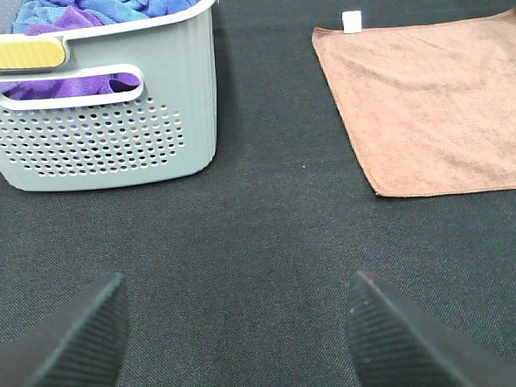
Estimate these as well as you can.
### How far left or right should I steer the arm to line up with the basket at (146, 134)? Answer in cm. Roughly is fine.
My estimate is 8 centimetres to the left.

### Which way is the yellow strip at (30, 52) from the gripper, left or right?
It's left for the yellow strip at (30, 52).

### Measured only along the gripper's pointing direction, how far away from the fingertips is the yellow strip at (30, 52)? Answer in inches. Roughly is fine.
The yellow strip at (30, 52) is 9 inches ahead.

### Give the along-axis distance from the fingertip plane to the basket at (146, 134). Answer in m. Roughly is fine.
0.31 metres in the pointing direction.

